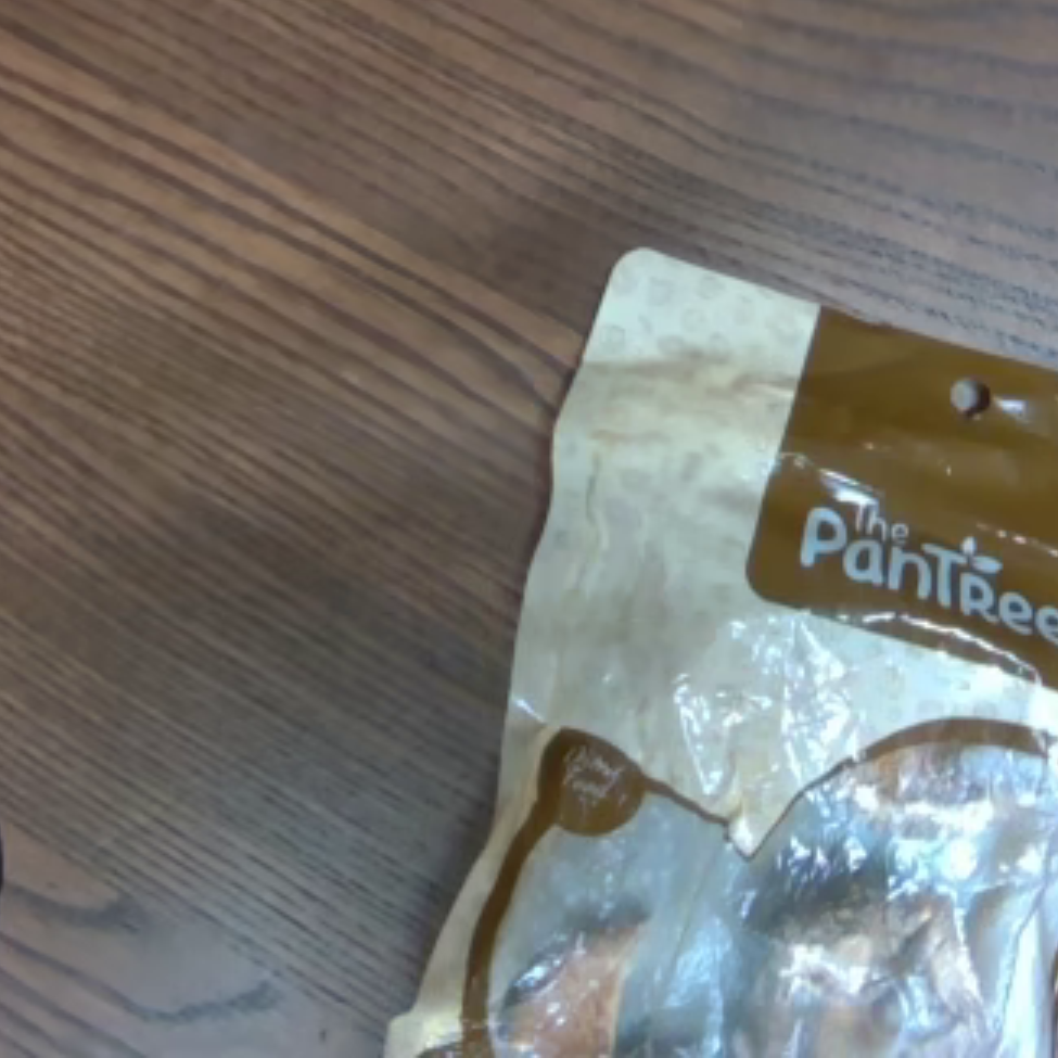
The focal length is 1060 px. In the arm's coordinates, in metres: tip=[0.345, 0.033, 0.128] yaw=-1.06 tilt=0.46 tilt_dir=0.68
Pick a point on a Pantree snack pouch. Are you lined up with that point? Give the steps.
Pantree snack pouch: at (935, 587)
Spot straight below the gripper: (581, 639)
Gap right in the image ≈ 0.067 m
Gap up in the image ≈ 0.013 m
Image right, in the arm's axes = (cos(yaw), sin(yaw)) = (cos(-1.06), sin(-1.06)) = (0.489, -0.872)
Image up, in the arm's axes = (-sin(yaw), cos(yaw)) = (0.872, 0.489)
Move = gap right · image right + gap up · image up = 0.067 · (0.489, -0.872) + 0.013 · (0.872, 0.489) = (0.044, -0.052) m
Goal = tip + move = (0.345, 0.033) + (0.044, -0.052) = (0.389, -0.019) m
Length of the move = √(0.044² + (-0.052)²) = 0.068 m
Lined up (within 0.02 m)? 0.068 ≥ 0.02, so no
